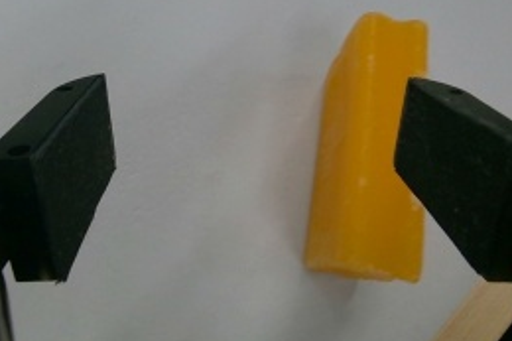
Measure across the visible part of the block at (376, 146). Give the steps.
Real size ≈ 10.5 cm
Opposite edges: (361, 276), (392, 20)
Apparent size = √((392 - 361)² + (276 - 20)²) = 258 px
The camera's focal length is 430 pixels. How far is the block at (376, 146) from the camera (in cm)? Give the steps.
Distance from the camera = focal length · real size / apparent size = 430 · 10.5 / 258 = 17.5 cm
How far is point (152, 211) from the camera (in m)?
0.213
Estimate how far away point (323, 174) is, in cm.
20.1
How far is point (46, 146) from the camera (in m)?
0.075
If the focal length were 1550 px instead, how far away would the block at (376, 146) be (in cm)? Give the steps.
Distance from the camera = focal length · real size / apparent size = 1550 · 10.5 / 258 = 63.1 cm
